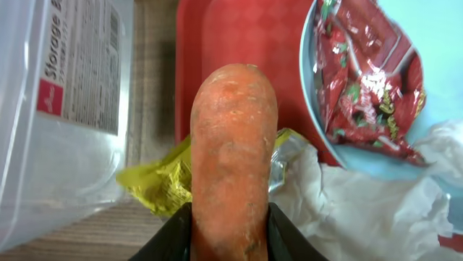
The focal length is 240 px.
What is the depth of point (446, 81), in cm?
14.8
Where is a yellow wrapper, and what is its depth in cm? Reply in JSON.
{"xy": [163, 180], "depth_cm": 10.7}
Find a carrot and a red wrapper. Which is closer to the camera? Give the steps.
Carrot: pixel (233, 151), depth ≈ 8.5 cm
Red wrapper: pixel (362, 80), depth ≈ 13.7 cm
Depths: 8.5 < 13.7
Answer: carrot
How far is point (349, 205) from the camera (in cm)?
12.9
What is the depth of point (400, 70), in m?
0.130
